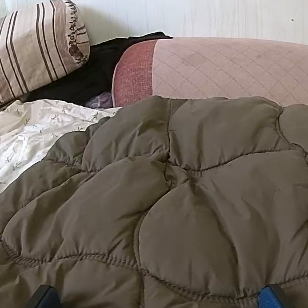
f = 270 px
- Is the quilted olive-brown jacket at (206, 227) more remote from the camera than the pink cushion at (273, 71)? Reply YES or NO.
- NO
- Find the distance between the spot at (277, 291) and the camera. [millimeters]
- approx. 89 millimeters
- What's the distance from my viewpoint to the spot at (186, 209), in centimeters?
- approx. 13.4 centimeters
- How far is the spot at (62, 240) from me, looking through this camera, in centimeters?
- approx. 13.0 centimeters
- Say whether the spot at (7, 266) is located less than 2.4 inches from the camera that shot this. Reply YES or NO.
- NO
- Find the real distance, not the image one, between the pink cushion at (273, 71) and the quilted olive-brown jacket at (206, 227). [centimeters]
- approx. 51.5 centimeters
